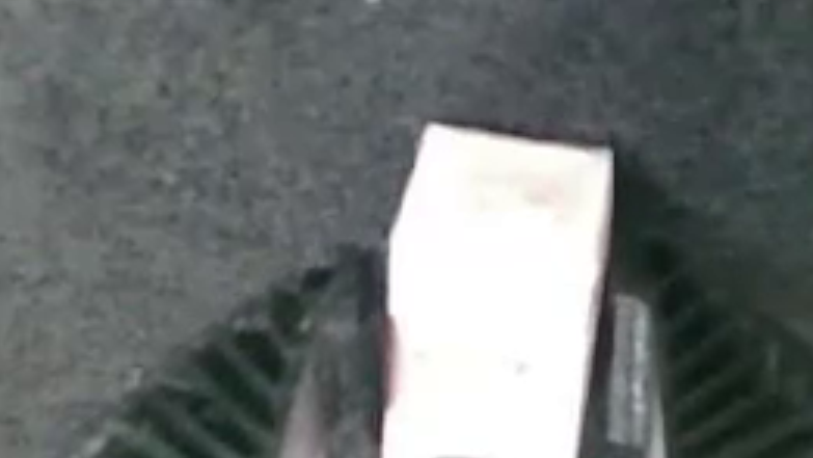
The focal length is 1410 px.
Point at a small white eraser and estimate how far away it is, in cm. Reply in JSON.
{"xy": [487, 434], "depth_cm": 12.0}
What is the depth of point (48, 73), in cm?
12.2
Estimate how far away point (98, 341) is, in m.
0.141
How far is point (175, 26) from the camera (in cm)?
11.7
